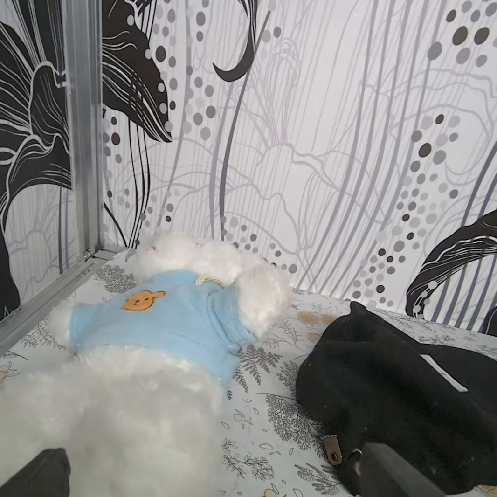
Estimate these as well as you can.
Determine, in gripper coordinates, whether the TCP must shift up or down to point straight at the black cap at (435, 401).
You'd move down.
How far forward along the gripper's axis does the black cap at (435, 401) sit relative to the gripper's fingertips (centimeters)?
That'd be 10.3 cm.
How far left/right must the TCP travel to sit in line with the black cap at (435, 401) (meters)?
Just about 0.164 m right.
